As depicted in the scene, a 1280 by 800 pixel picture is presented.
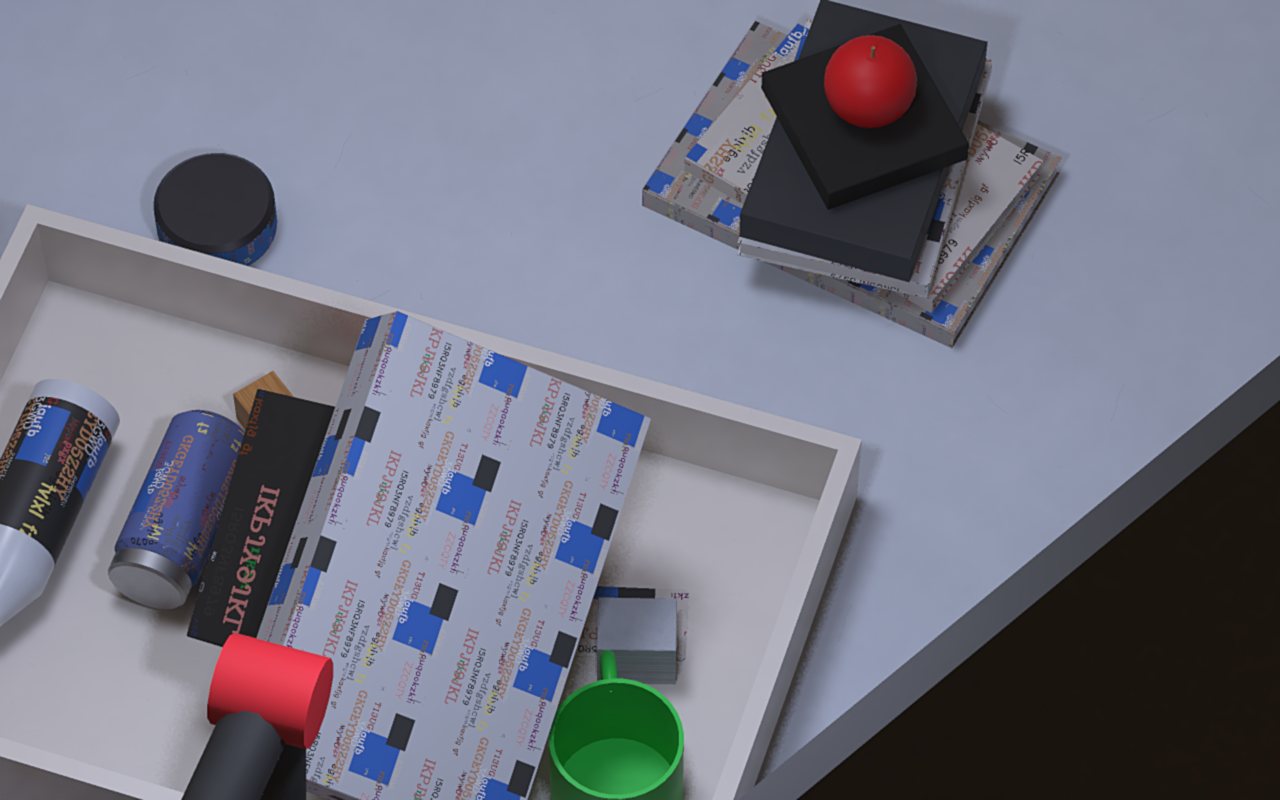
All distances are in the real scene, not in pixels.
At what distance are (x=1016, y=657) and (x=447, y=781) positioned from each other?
1.655 feet

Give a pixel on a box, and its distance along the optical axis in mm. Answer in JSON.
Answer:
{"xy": [854, 149], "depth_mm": 3115}

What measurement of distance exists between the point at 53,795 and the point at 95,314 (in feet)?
1.291

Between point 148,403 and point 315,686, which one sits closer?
point 315,686

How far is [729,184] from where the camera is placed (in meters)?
3.183

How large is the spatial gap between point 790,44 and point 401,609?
2.038ft

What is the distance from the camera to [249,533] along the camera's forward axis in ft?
9.577

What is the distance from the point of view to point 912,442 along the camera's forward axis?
3114 millimetres

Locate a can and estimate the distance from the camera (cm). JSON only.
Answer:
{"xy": [217, 208], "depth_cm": 317.2}

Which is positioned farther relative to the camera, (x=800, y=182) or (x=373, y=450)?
(x=800, y=182)

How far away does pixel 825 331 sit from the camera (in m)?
3.161

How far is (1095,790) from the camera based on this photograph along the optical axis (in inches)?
107.86

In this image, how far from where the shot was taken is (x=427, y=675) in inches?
111.55

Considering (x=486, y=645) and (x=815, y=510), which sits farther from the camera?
(x=815, y=510)

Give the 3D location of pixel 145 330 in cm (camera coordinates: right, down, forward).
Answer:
(-34.4, -4.8, 315.7)

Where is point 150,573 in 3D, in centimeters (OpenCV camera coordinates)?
(-32.3, 11.4, 299.5)

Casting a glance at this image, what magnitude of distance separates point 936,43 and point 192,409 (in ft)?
1.903

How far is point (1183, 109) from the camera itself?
3261mm

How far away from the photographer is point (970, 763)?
2.528 m
